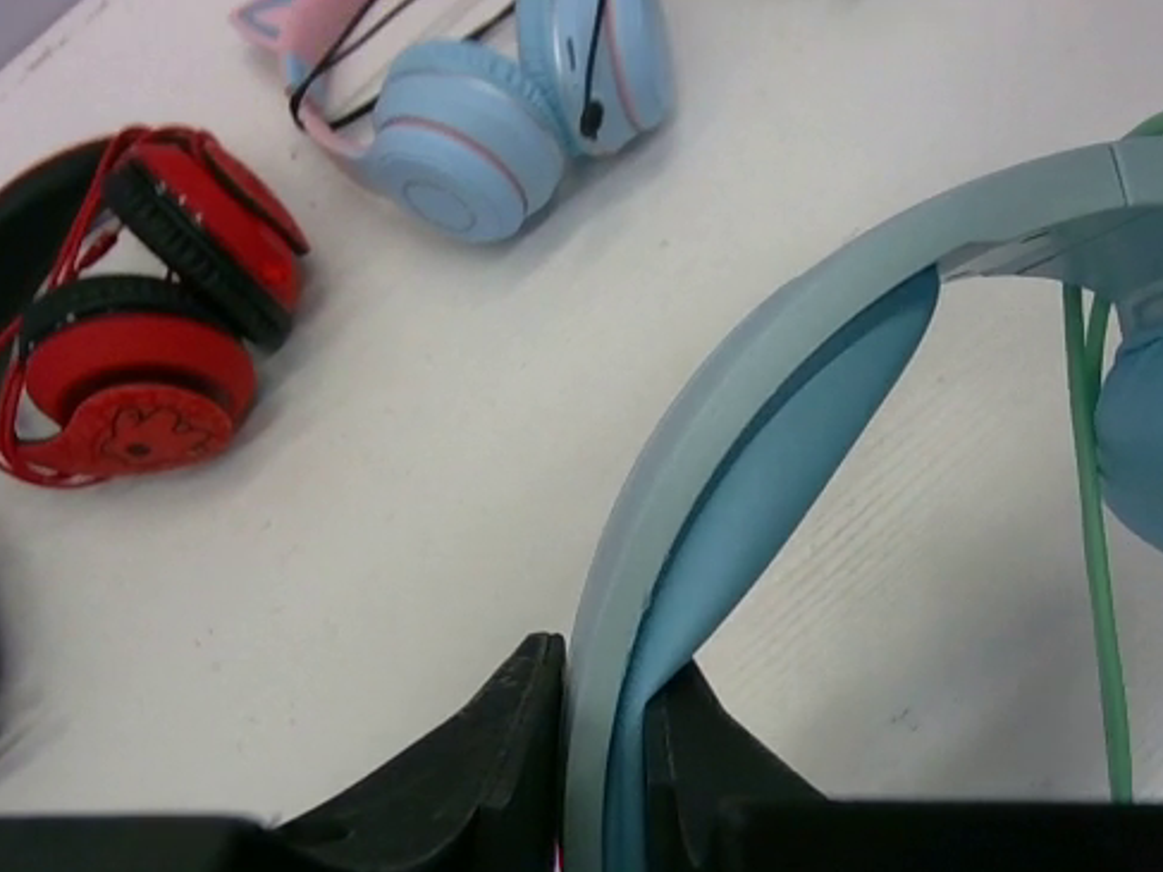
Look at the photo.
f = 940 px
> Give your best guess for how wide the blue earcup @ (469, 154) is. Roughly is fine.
About 79 millimeters.
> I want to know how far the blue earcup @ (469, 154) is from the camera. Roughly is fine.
About 370 millimeters.
